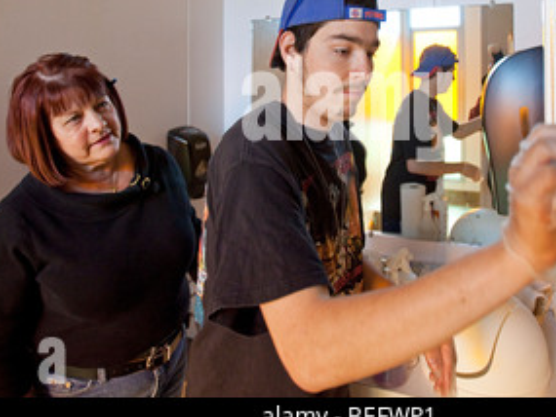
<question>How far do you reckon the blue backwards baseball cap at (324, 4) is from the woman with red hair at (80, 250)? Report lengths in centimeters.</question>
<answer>~89.9 cm</answer>
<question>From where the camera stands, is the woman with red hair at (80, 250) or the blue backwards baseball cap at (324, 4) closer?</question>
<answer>the blue backwards baseball cap</answer>
